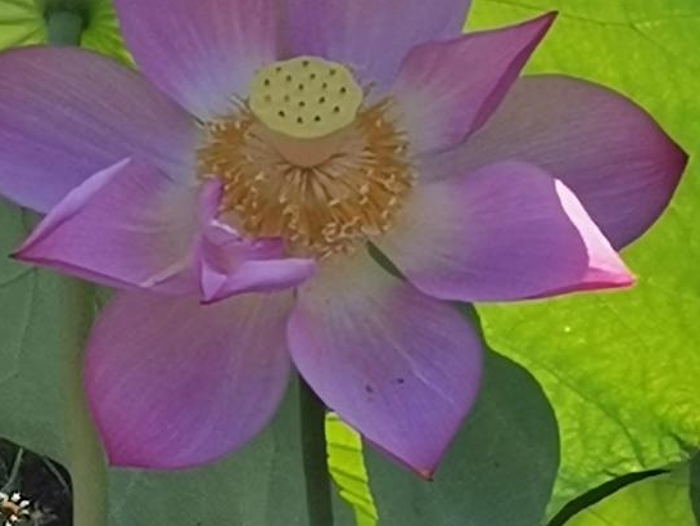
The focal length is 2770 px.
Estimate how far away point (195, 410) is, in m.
0.75
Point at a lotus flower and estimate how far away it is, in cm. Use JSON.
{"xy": [305, 165], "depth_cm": 79.0}
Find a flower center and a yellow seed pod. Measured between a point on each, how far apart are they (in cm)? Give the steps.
Flower center: pixel (308, 158), depth ≈ 79.0 cm
Yellow seed pod: pixel (305, 97), depth ≈ 78.4 cm
Difference in the image plane ≈ 1.7 cm
Depth difference = 79.0 − 78.4 = 0.6 cm
Total distance = √(difference in the image plane² + depth difference²) = √(1.7² + 0.6²) = 1.8 cm
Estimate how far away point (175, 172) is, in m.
0.79
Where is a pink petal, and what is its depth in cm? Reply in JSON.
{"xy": [57, 122], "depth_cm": 77.6}
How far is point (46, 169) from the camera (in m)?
0.77
